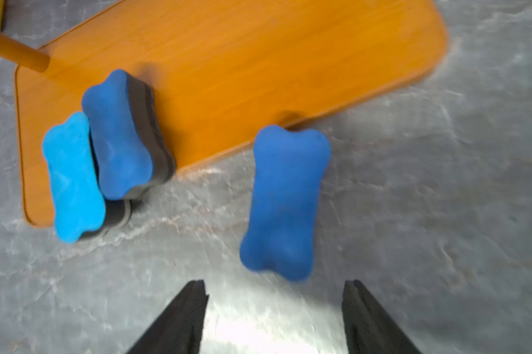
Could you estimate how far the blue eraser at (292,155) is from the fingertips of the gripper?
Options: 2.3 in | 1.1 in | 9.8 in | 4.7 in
2.3 in
